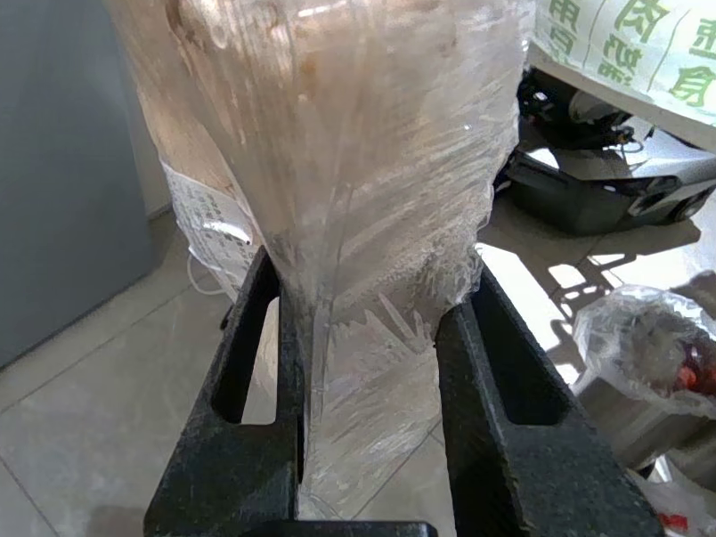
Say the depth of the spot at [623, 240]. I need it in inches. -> 59.5 in
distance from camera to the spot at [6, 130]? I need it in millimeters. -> 791 mm
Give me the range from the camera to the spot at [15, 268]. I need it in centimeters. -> 94.0 cm
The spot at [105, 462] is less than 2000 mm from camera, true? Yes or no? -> yes
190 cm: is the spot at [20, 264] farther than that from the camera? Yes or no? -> no
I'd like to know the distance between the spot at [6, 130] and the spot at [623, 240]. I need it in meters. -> 1.377 m
